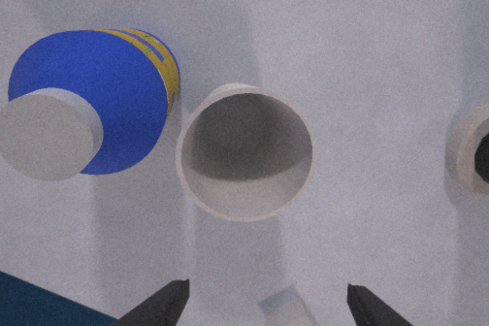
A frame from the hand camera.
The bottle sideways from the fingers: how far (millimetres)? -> It's 66 millimetres to the left.
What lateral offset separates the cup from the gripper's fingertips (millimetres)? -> Estimate: 21 millimetres to the left.
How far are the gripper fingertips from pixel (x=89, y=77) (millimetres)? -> My estimate: 105 millimetres.
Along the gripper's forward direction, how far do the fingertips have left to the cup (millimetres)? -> 186 millimetres forward.
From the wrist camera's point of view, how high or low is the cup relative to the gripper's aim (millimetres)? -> 26 millimetres up.
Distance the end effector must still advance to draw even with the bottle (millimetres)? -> The bottle: 14 millimetres.
